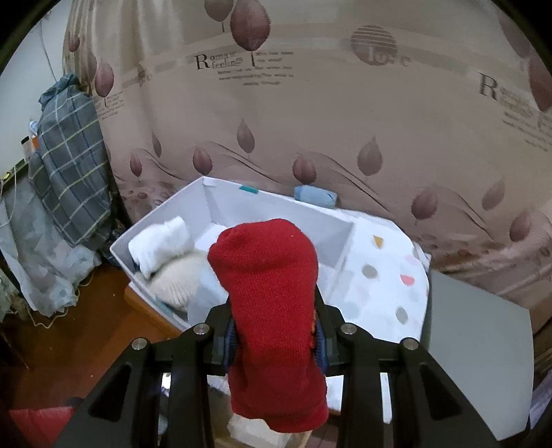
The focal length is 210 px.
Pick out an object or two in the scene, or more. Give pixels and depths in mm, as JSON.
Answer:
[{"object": "white box", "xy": [166, 214], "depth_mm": 331}]

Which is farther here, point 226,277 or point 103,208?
point 103,208

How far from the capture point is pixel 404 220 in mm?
436

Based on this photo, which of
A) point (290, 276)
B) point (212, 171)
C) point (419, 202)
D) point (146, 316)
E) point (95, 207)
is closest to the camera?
point (290, 276)

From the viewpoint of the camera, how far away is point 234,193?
0.373 meters

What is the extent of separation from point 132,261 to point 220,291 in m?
0.176

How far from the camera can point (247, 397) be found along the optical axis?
8.0cm

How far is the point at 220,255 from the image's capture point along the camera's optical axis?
95mm

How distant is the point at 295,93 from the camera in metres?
0.348

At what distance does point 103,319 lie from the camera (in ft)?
2.291

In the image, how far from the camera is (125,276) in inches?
35.10

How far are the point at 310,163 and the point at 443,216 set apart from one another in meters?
0.334

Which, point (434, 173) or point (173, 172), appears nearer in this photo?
point (434, 173)

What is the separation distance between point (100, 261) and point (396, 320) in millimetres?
1303

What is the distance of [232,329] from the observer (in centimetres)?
8.0

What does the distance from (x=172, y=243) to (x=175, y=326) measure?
0.439 ft

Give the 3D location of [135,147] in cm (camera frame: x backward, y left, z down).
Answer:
(-55.4, 46.6, -28.9)

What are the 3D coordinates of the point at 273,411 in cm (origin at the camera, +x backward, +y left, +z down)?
(-7.7, 0.1, 8.7)
